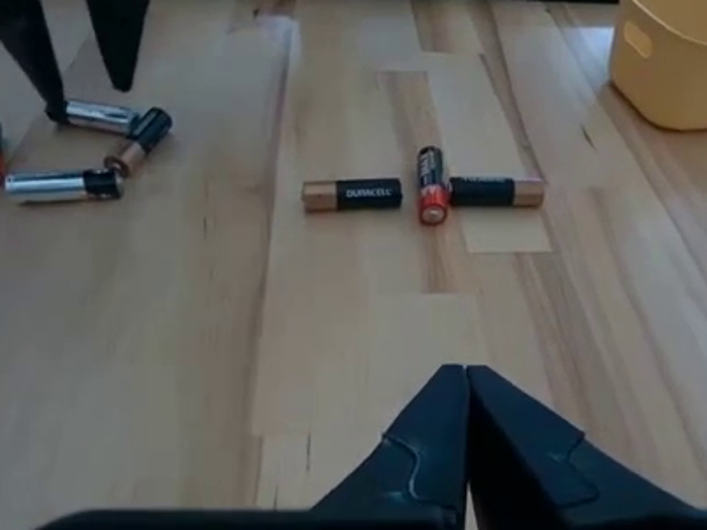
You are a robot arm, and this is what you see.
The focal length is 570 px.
If a reach ended at the silver battery @ (90, 114) instead of the copper-tipped battery @ (476, 190), which way must the arm go to fix it, right or left?
=> right
If the picture were rotated 90 degrees clockwise, would the copper-tipped battery @ (476, 190) appear below or above the silver battery @ (90, 114)?
=> below
